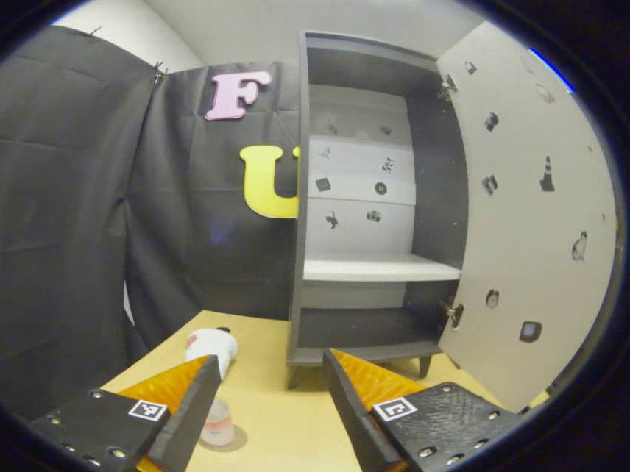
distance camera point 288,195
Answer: Its depth is about 84.5 cm.
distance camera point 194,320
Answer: Its depth is about 77.0 cm.
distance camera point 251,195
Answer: Its depth is about 83.3 cm.
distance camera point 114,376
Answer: Its depth is about 54.0 cm.
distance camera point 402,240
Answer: Its depth is about 72.1 cm.
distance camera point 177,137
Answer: Its depth is about 79.9 cm.
